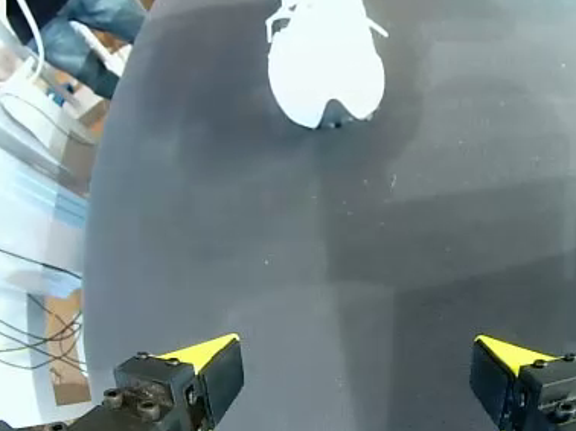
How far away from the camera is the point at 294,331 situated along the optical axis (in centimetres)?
24.3

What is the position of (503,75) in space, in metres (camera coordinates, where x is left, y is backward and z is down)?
(-0.220, -0.260, -0.155)

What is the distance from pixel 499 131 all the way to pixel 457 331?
0.614 ft

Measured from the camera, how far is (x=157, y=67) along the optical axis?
404 millimetres

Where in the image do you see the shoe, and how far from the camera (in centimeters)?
(323, 51), 22.8 centimeters

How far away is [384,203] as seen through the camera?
254 millimetres

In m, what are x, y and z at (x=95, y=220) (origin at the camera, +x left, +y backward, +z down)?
(0.241, -0.345, 0.003)

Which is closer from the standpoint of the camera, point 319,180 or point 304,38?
point 304,38

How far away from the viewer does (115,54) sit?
5.333ft

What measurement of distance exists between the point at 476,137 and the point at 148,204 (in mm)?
334

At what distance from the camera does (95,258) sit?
32.8cm

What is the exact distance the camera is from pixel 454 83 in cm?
27.2

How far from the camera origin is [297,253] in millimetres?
262

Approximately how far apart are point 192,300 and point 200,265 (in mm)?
32

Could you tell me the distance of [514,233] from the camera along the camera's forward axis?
214 millimetres

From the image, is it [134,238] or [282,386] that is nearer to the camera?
[282,386]

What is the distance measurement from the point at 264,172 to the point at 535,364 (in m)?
0.262
